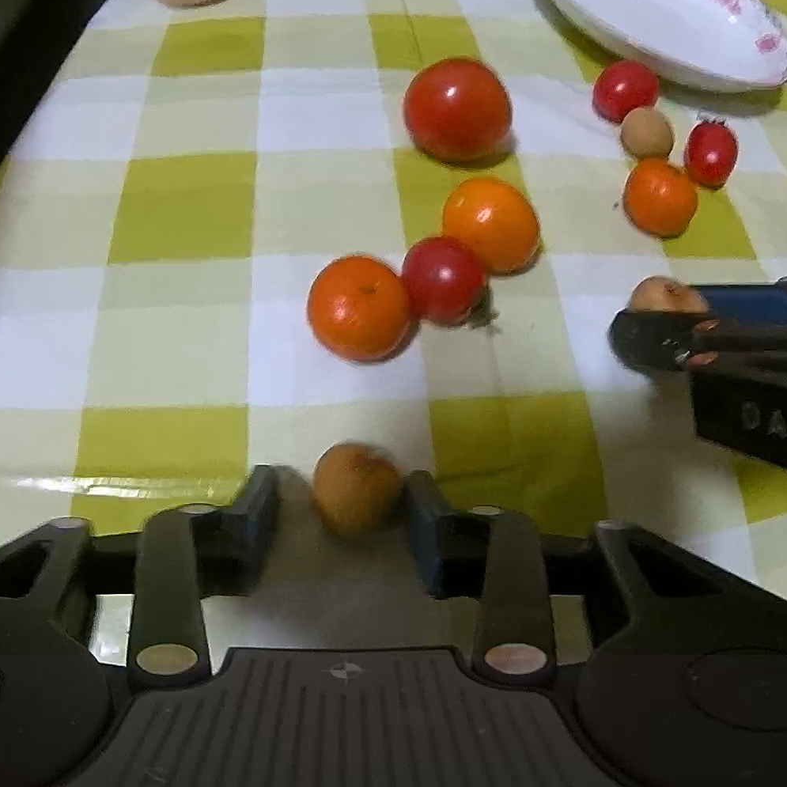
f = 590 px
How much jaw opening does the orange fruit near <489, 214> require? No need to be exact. 37 mm
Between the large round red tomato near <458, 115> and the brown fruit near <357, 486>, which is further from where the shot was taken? The large round red tomato
